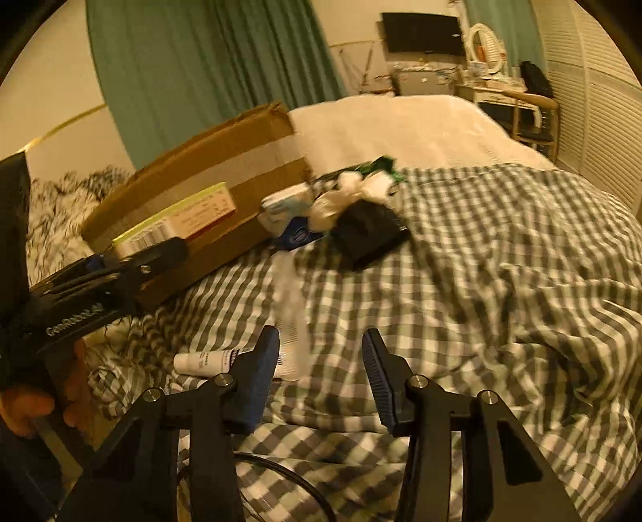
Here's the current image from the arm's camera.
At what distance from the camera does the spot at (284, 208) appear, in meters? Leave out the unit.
0.251
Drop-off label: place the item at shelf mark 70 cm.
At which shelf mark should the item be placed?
The item should be placed at the 70 cm mark.
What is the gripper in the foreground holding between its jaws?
Nothing
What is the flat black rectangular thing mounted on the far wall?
A television
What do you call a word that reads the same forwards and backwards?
A word that reads the same in both directions is called a palindrome.
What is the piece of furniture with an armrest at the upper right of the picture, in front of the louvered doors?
It is a wooden chair.
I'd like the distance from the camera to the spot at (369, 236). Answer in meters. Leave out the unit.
0.227
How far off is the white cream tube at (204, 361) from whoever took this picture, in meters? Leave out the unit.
0.178
